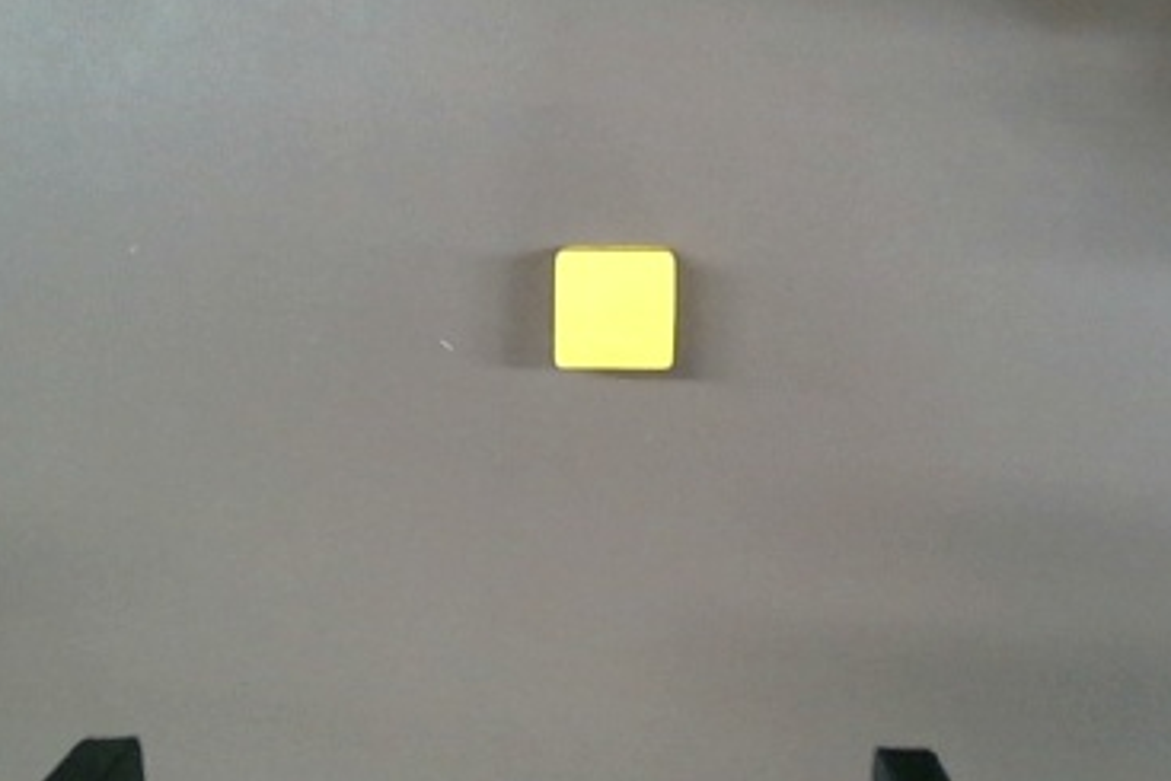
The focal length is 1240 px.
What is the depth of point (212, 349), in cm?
57.1
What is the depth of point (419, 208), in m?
0.562
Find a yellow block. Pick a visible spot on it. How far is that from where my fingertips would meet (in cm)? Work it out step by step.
Where the fingertips would meet: pixel (520, 779), depth ≈ 16.4 cm
Yellow block: pixel (617, 291), depth ≈ 51.5 cm
Forward = object depth - fingertip depth = 51.5 - 16.4 = 35.1 cm
Right of the fingertips ≈ 1.7 cm
Down from the fingertips ≈ -7.6 cm
Total distance = √(forward² + right² + down²) = √(35.1² + 1.7² + (-7.6)²) = 36.0 cm
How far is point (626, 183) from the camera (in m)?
0.560
